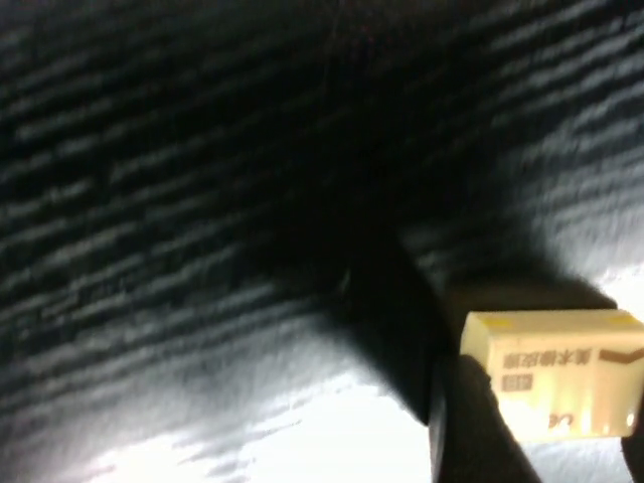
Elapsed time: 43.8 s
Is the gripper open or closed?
Partly open, around a block
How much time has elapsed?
43.8 s
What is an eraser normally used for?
Rubbing out pencil marks
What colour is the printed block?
Pale yellow or cream
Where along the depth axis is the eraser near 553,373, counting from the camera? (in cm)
10.6 cm.
